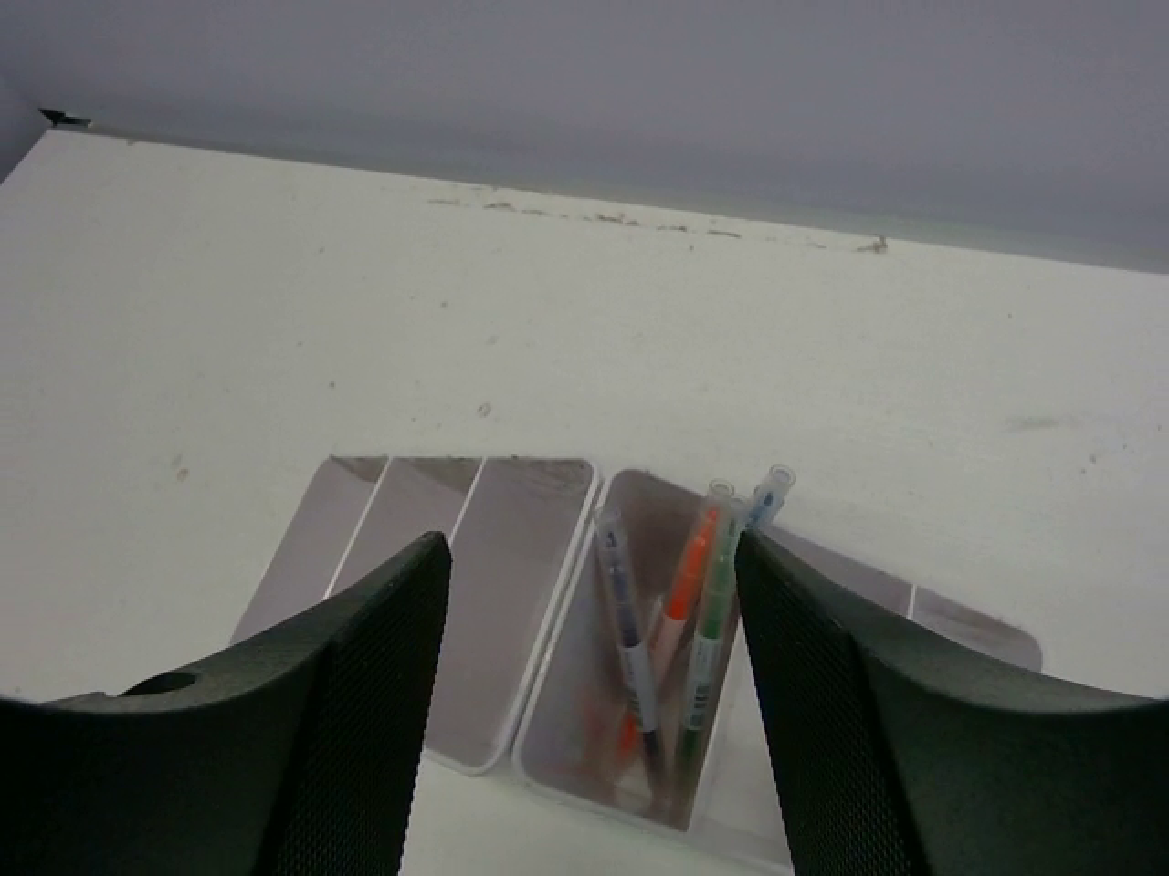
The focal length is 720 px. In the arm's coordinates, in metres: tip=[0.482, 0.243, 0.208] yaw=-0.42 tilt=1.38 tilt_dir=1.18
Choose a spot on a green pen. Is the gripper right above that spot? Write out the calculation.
Green pen: pixel (716, 603)
Going straight down, the gripper lands at: (647, 647)
Offset right in the picture ≈ 0.024 m
Offset up in the picture ≈ 0.011 m
Picture right, in the arm's axes = (cos(yaw), sin(yaw)) = (cos(-0.42), sin(-0.42)) = (0.913, -0.408)
Picture up, in the arm's axes = (-sin(yaw), cos(yaw)) = (0.408, 0.913)
Move = offset right × picture right + offset up × picture up = 0.024 × (0.913, -0.408) + 0.011 × (0.408, 0.913) = (0.026, 0.000) m
New position = tip + move = (0.482, 0.243) + (0.026, 0.000) = (0.508, 0.243) m
Distance to move = √(0.026² + 0.000²) = 0.026 m
Lined up (within 0.02 m)? 0.026 ≥ 0.02, so no
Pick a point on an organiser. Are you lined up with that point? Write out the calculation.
Organiser: pixel (530, 676)
Going straight down, the gripper lands at: (647, 647)
Offset right in the picture ≈ -0.028 m
Offset up in the picture ≈ -0.017 m
Picture right, in the arm's axes = (cos(yaw), sin(yaw)) = (cos(-0.42), sin(-0.42)) = (0.913, -0.408)
Picture up, in the arm's axes = (-sin(yaw), cos(yaw)) = (0.408, 0.913)
Move = offset right × picture right + offset up × picture up = -0.028 × (0.913, -0.408) + (-0.017) × (0.408, 0.913) = (-0.033, -0.004) m
New position = tip + move = (0.482, 0.243) + (-0.033, -0.004) = (0.449, 0.239) m
Distance to move = √((-0.033)² + (-0.004)²) = 0.033 m
Lined up (within 0.02 m)? 0.033 ≥ 0.02, so no
